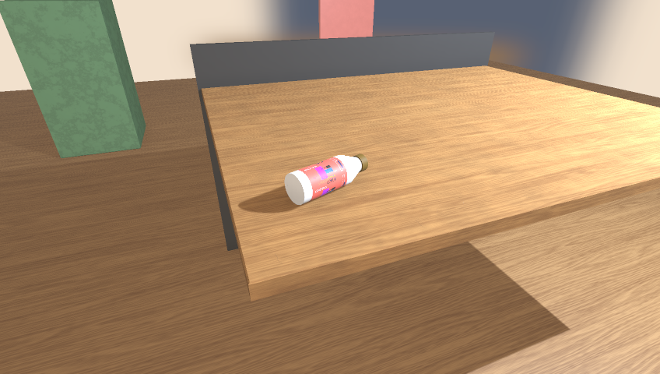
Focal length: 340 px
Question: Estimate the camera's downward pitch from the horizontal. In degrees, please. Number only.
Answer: 29

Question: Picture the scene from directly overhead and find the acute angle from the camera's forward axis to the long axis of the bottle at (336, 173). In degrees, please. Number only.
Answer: 49

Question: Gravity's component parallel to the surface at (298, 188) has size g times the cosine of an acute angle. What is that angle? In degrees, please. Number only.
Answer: 1

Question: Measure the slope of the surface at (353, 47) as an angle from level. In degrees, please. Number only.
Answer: 90

